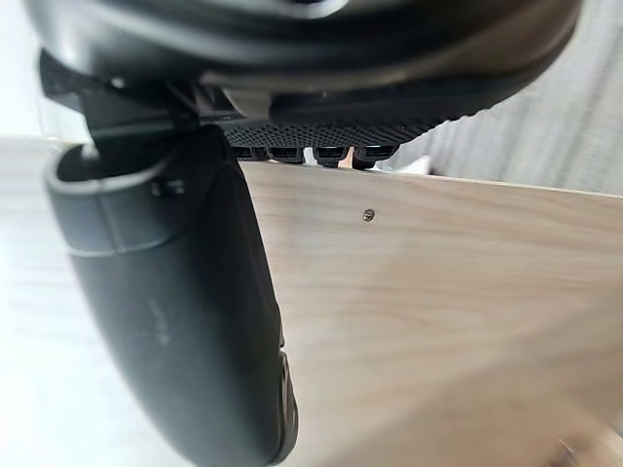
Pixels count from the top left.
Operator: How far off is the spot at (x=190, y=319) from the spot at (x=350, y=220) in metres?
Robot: 0.183
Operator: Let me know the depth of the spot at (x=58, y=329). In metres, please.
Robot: 0.198
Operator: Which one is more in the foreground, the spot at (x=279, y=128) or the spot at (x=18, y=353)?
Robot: spot at (x=279, y=128)
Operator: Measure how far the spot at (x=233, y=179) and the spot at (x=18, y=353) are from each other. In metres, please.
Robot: 0.244
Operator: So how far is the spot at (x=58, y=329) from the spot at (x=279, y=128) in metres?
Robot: 0.227
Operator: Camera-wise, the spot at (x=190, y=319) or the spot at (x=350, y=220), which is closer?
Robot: spot at (x=190, y=319)
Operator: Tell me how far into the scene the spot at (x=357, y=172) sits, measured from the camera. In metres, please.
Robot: 0.224
